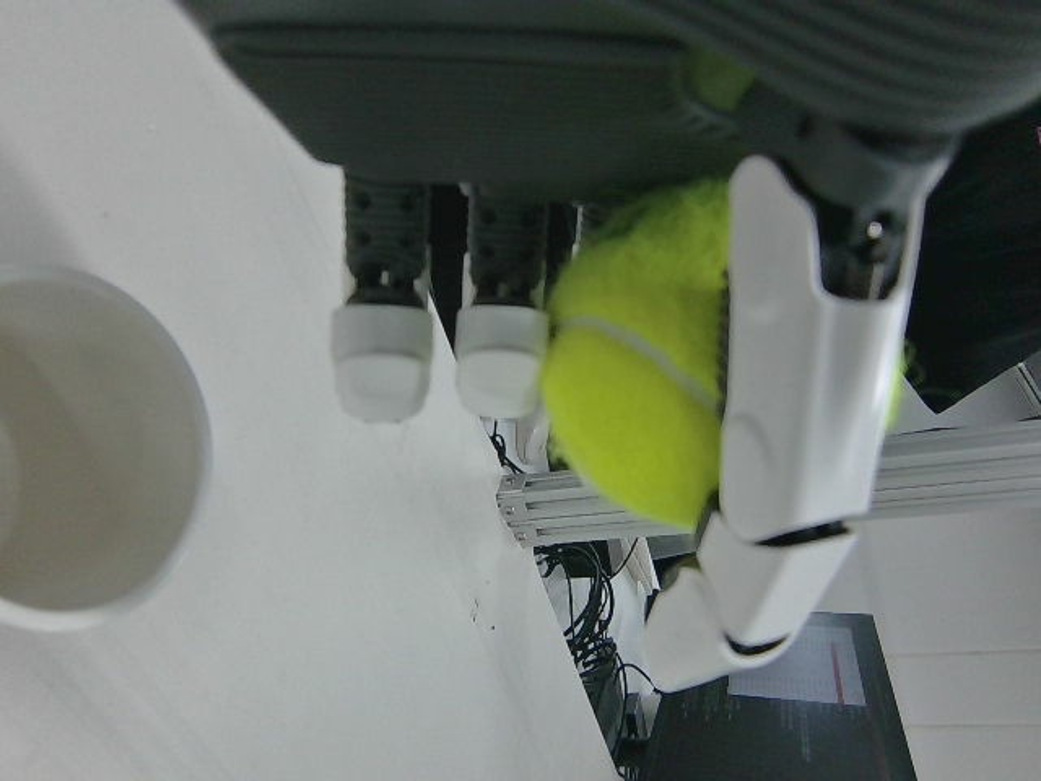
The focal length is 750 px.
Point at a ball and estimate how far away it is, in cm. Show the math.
Position in the image: (643, 401)
Edge pixels: (631, 512), (638, 199)
Size in pixels = sqrt((638 - 631)**2 + (512 - 199)**2) = 313 px
Real size ~ 4.7 cm
Distance from the camera = focal length * real size / size in pixels = 750 * 4.7 / 313 = 11.3 cm
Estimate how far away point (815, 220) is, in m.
0.076
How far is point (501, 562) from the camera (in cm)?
68.2
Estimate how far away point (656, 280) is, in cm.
10.5
